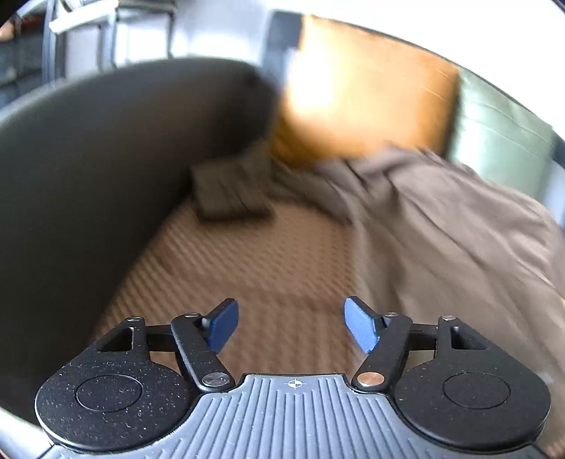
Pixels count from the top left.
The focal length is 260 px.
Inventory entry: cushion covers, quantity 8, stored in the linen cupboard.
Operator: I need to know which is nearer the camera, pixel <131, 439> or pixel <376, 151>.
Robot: pixel <131, 439>
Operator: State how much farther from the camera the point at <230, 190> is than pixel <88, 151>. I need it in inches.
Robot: about 5.8 in
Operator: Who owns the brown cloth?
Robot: The photo can't show who owns the brown cloth.
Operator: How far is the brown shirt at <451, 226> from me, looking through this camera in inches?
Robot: about 16.5 in
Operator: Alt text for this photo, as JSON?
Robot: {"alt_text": "A robot gripper with blue-tipped fingers facing a dark sofa with a brown cloth and cushions on it"}
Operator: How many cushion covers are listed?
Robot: The inventory lists 8 cushion covers.
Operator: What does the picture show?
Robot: A gripper with two black and blue fingers is in front of a dark sofa that has a tan textured seat, a crumpled brown cloth, and orange and green cushions.
